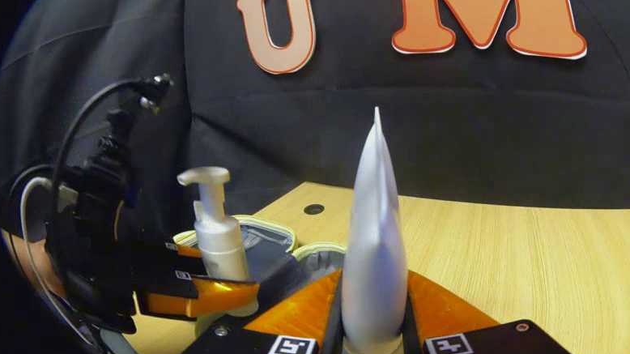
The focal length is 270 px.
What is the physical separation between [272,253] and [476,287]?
1.148ft

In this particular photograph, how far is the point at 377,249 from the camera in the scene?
8.4cm

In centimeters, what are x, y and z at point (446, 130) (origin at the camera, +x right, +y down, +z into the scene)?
(25.9, -10.4, 46.2)

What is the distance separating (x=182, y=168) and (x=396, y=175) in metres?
0.707

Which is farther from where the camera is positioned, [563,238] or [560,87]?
[563,238]

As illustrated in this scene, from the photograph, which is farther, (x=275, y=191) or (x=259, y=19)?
(x=275, y=191)

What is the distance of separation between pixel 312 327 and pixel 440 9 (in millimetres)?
513

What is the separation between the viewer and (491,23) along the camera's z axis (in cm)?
28.7

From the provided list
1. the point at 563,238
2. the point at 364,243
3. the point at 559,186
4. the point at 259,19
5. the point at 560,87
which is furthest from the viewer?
the point at 259,19

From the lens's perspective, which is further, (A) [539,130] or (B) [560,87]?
(A) [539,130]

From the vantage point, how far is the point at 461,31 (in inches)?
13.07

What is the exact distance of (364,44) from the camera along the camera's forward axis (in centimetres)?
45.3

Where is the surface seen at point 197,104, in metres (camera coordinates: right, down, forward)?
(-0.461, -0.292, 0.887)

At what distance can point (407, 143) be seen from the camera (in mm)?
532

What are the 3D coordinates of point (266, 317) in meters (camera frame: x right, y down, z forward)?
(-0.025, 0.069, 0.097)

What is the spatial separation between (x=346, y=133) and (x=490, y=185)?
0.362 m

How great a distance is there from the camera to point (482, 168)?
18.33 inches

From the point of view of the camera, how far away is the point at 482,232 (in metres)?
0.436

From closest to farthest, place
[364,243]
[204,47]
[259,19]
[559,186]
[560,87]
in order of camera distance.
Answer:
1. [364,243]
2. [560,87]
3. [559,186]
4. [259,19]
5. [204,47]

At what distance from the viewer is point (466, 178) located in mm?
502

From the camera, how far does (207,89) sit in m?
0.817

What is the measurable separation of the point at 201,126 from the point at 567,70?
104.1cm

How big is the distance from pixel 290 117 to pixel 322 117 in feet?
0.337
